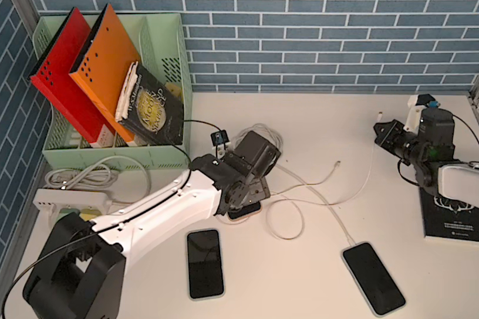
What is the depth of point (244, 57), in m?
1.17
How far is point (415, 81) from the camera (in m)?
1.25
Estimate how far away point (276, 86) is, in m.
1.26
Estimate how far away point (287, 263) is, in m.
0.92
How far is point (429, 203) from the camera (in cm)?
99.9
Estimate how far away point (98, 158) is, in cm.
100.2
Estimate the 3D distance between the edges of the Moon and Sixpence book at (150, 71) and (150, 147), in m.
0.18
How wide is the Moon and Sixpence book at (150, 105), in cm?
18.9
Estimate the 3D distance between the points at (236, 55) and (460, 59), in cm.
61.4
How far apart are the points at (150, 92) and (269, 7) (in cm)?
35.1
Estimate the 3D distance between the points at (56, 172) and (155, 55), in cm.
37.5
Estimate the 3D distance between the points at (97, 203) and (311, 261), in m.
0.49
